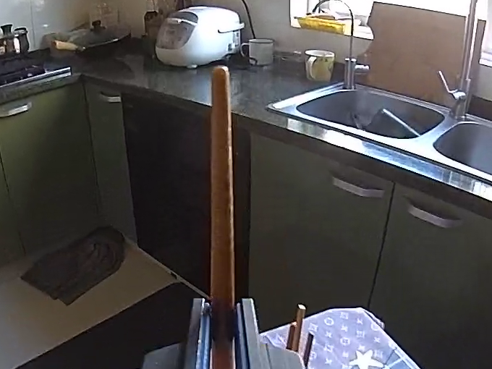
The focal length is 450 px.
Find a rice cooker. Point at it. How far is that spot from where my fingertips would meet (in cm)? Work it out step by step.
Where the fingertips would meet: pixel (219, 321), depth ≈ 13.1 cm
Rice cooker: pixel (197, 36), depth ≈ 150.6 cm
Forward = object depth − fingertip depth = 150.6 − 13.1 = 137.5 cm
Right of the fingertips ≈ -8.1 cm
Down from the fingertips ≈ -63.4 cm
Straight-line distance = √(forward² + right² + down²) = √(137.5² + (-8.1)² + (-63.4)²) = 151.6 cm
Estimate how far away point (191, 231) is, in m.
1.513
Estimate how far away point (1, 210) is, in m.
1.632
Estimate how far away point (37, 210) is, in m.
1.759
